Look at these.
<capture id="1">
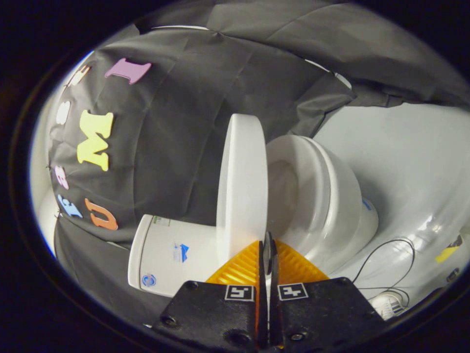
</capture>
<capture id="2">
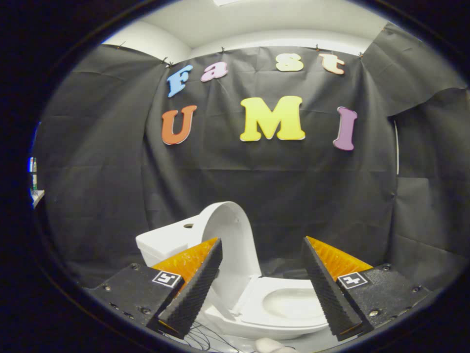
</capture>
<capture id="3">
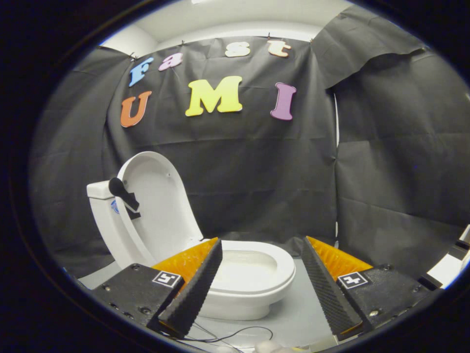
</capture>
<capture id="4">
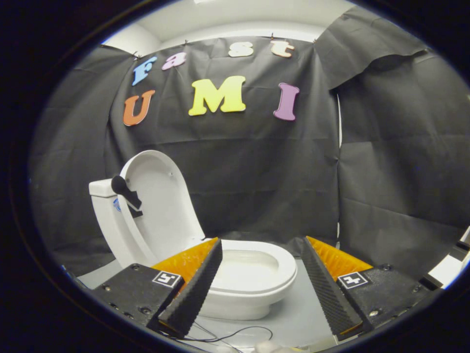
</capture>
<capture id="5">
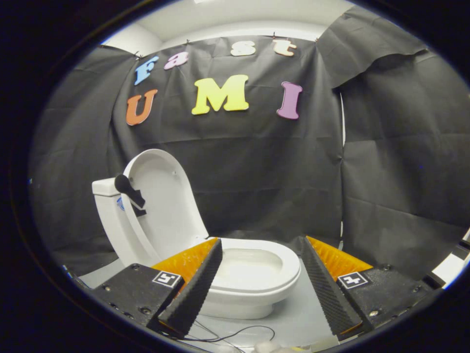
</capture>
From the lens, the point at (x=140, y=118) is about 98.9 centimeters away.
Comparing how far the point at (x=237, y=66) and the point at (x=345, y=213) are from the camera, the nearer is the point at (x=345, y=213).
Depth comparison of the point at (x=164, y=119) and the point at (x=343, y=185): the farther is the point at (x=164, y=119).
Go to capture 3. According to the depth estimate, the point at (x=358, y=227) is 59.4 centimeters from the camera.
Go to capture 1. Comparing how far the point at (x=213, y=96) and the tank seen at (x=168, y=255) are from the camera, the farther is the point at (x=213, y=96).
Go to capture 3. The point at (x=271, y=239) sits 109.0 centimeters from the camera.
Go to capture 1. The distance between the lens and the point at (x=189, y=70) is 61.7 centimeters.
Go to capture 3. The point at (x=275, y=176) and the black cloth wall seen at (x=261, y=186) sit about 12.1 centimeters from each other.
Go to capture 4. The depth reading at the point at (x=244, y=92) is 91.6 centimeters.
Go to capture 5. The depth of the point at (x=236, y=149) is 101.3 centimeters.
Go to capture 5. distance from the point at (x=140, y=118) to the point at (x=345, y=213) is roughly 164.6 centimeters
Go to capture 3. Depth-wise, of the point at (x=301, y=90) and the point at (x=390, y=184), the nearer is the point at (x=390, y=184).
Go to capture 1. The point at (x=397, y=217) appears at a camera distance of 25.3 centimeters.
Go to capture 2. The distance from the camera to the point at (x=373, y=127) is 62.5 centimeters.
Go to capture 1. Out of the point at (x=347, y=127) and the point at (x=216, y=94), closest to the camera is the point at (x=347, y=127).
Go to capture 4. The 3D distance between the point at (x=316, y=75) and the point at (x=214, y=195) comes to 122.8 centimeters.
